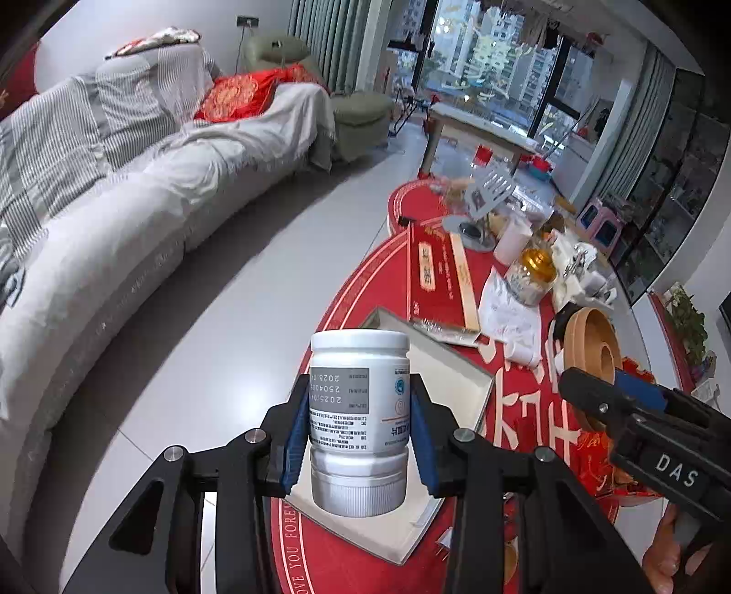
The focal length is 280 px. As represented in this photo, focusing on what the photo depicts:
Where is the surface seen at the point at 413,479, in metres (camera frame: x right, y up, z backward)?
(0.066, -0.202, -0.292)

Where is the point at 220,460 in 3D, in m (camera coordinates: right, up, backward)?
(-0.038, -0.040, -0.062)

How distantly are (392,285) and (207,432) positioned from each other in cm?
63.4

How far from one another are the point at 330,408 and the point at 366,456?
20 millimetres

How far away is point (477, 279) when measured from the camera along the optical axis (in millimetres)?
544

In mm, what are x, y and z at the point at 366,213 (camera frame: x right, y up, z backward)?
(43, 522, -1425)

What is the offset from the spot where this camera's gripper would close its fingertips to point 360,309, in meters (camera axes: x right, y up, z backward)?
(0.003, 0.039, -0.317)

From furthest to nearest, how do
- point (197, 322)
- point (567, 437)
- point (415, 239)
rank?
point (197, 322), point (415, 239), point (567, 437)

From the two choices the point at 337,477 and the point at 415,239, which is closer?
the point at 337,477

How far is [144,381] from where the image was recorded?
0.680 meters

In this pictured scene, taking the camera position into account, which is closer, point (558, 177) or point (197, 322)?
point (197, 322)

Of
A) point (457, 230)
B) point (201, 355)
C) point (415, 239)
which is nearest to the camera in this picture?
point (415, 239)

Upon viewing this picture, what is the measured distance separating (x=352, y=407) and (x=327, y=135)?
1.537 metres

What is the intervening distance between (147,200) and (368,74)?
2278 millimetres

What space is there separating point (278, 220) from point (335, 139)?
0.575 metres

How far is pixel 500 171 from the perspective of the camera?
54.0 cm

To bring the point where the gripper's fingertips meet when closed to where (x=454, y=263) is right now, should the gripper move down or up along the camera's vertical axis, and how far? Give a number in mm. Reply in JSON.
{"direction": "up", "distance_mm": 130}

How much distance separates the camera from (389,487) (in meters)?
0.083

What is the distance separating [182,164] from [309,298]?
25.83 inches

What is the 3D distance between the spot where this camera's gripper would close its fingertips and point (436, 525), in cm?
27.5

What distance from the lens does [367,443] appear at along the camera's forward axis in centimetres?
8.3

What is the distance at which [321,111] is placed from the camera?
3.752 ft

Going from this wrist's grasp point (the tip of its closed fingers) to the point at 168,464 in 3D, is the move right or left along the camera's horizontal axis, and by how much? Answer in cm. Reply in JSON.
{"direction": "left", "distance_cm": 5.3}

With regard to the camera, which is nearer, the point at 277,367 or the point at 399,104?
the point at 277,367

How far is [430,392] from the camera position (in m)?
0.372

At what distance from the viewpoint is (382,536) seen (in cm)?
24.4

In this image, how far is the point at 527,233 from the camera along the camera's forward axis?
52.4 centimetres
